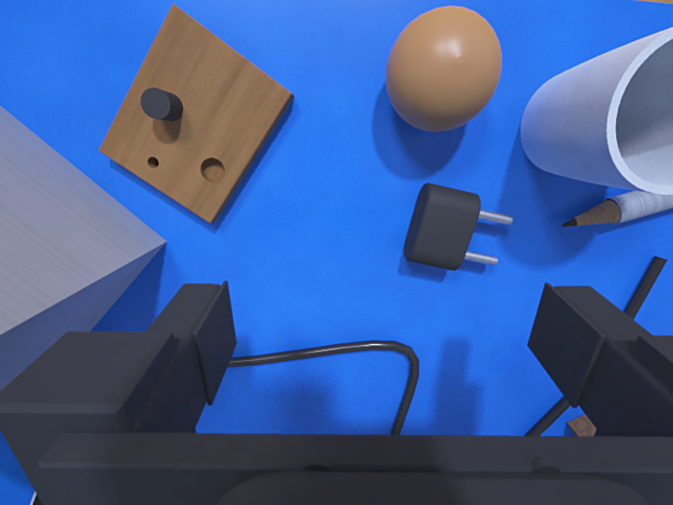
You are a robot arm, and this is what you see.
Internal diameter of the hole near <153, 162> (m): 0.005
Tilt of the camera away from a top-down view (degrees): 16
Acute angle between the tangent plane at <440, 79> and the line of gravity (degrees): 67
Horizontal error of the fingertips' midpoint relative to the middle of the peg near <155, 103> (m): 0.102
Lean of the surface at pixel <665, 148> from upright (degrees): 2
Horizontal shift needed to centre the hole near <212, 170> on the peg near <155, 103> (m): 0.028
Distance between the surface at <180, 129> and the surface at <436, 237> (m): 0.113
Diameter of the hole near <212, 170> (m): 0.010
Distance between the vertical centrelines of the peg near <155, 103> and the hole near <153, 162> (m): 0.023
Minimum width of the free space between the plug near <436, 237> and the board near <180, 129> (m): 0.066
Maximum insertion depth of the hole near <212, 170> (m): 0.005
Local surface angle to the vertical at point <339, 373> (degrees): 90
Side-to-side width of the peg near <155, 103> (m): 0.011
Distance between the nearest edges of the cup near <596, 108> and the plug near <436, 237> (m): 0.023
